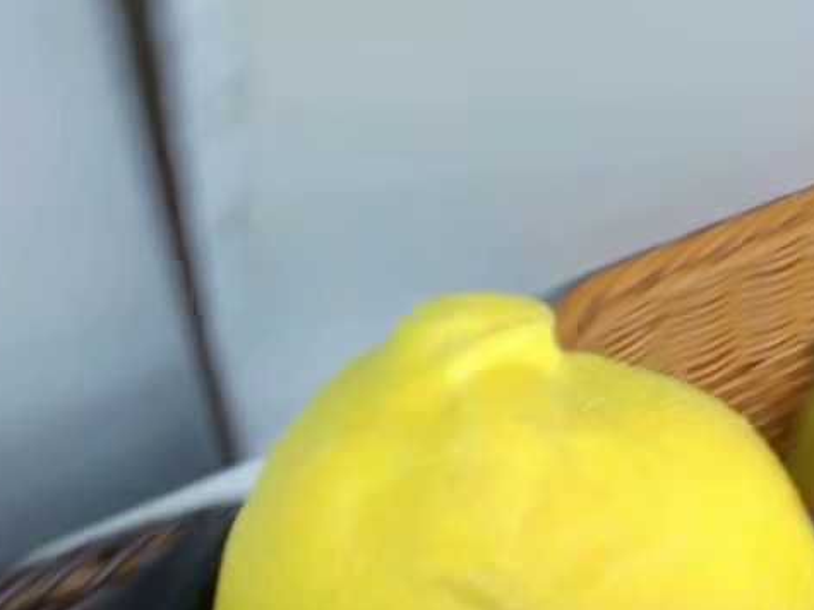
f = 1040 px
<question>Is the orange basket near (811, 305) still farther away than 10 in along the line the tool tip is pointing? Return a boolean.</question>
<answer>false</answer>
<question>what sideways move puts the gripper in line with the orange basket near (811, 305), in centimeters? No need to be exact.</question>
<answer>11 cm to the right.</answer>
